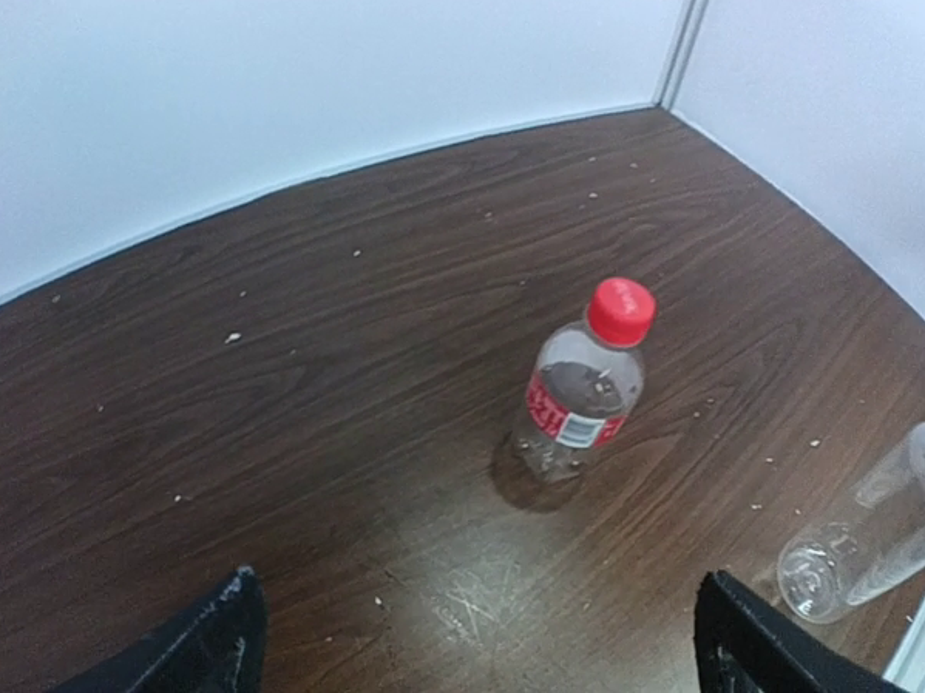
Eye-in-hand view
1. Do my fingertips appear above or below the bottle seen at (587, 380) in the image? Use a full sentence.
The fingertips appear below the bottle seen at (587, 380) in the image.
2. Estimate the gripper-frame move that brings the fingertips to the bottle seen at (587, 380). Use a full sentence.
The hand-frame displacement from the fingertips to the bottle seen at (587, 380) is 2.1 in to the right, 1.6 in down and 6.5 in forward.
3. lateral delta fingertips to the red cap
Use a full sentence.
In the left-right direction, the red cap is displaced from the claw by 2.6 in to the right.
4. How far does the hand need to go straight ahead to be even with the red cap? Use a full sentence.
The approach-axis offset between the TCP and the red cap is 6.2 in.
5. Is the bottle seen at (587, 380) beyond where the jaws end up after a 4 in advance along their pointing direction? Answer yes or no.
Yes.
